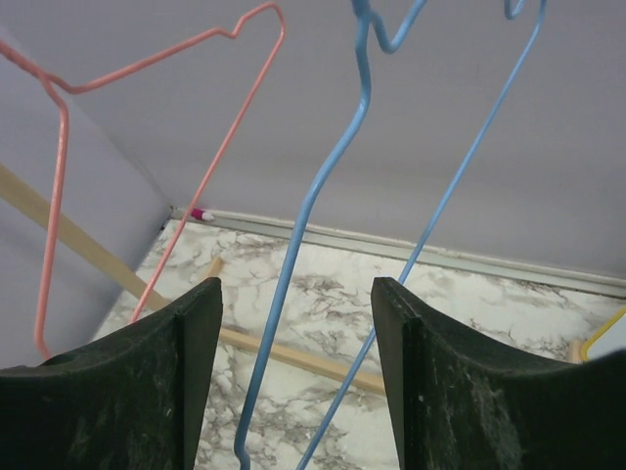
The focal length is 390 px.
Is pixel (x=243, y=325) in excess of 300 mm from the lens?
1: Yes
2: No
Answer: 1
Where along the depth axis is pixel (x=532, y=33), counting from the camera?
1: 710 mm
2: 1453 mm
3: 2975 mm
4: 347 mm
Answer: 4
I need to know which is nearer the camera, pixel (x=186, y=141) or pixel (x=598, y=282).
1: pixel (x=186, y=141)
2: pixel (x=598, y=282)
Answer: 2
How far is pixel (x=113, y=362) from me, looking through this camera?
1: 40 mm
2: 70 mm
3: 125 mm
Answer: 2
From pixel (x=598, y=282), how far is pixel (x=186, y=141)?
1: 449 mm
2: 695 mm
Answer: 2
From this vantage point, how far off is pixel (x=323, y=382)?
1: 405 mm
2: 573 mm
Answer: 2
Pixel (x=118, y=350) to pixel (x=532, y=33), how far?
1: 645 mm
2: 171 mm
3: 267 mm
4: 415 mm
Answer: 4
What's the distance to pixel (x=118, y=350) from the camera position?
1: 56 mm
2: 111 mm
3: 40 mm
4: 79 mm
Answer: 4
